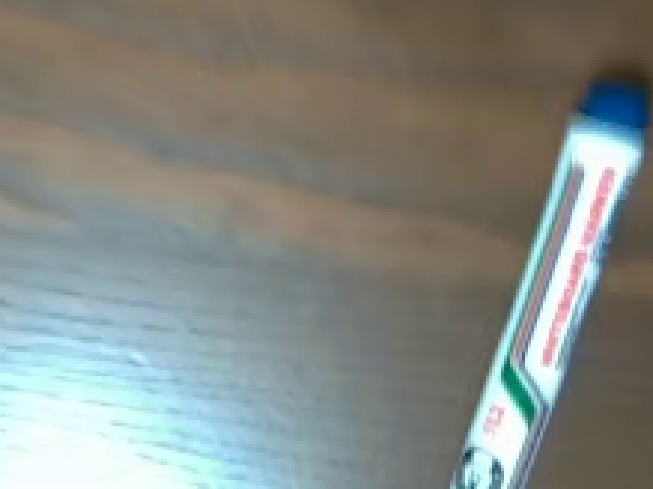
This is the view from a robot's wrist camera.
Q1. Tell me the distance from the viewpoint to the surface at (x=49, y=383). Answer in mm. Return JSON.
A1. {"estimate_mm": 235}

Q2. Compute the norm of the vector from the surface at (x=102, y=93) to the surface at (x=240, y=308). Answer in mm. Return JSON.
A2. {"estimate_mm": 61}

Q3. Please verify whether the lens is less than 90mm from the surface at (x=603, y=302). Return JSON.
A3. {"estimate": false}

